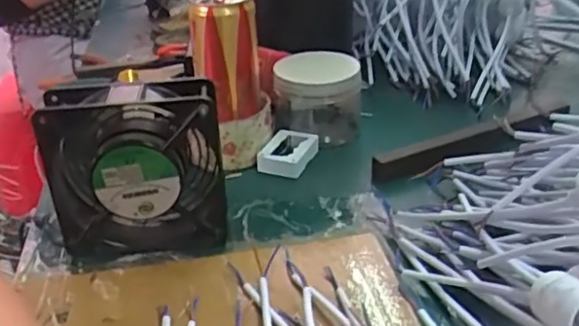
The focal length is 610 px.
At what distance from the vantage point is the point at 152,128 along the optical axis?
436mm

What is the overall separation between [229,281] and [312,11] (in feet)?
1.845

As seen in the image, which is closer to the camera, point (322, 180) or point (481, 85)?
point (322, 180)

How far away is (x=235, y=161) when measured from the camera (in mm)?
550

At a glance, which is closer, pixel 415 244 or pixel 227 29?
pixel 415 244

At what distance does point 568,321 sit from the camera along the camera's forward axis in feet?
0.942

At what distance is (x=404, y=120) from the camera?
0.615 meters

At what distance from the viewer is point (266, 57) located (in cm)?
62.5

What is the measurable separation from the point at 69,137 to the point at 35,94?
983mm

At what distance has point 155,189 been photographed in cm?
43.6

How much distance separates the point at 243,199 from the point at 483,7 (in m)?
0.370

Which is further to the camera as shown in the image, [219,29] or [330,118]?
[330,118]

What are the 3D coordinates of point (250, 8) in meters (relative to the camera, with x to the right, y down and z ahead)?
(-0.033, -0.130, 0.519)

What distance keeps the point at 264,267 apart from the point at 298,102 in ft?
0.669

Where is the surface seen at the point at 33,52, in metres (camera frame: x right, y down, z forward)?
(-0.539, -0.234, 1.292)

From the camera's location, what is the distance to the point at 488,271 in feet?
1.273

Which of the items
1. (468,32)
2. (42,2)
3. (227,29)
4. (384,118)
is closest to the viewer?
(227,29)

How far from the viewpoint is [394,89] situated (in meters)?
0.687

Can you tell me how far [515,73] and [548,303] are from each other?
17.31 inches

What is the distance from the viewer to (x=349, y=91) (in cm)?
56.1

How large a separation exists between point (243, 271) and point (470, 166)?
0.202m

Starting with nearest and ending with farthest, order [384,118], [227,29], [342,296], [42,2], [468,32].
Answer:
[342,296] → [227,29] → [384,118] → [468,32] → [42,2]

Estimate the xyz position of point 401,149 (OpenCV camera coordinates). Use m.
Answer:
(0.096, -0.012, 0.527)
